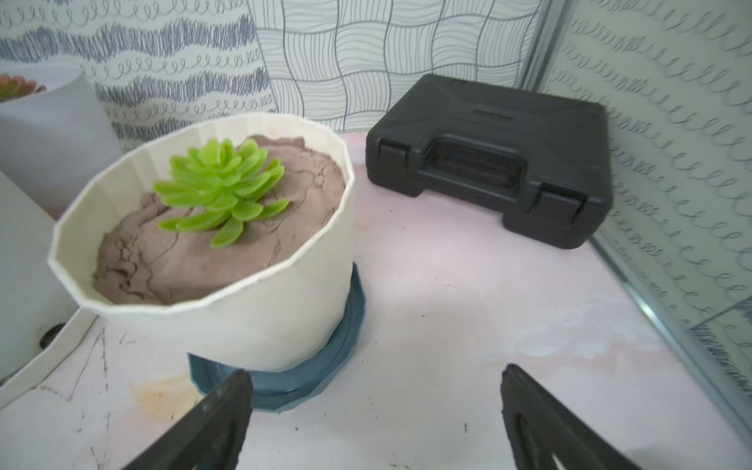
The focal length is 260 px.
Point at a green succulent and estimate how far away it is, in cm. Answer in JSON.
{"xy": [220, 181], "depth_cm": 13.2}
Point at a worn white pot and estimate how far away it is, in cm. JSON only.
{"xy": [264, 322], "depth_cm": 11.5}
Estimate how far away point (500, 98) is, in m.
0.32
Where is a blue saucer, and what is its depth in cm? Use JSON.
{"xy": [286, 389], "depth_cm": 18.4}
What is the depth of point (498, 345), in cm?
20.2
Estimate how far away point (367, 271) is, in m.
0.25
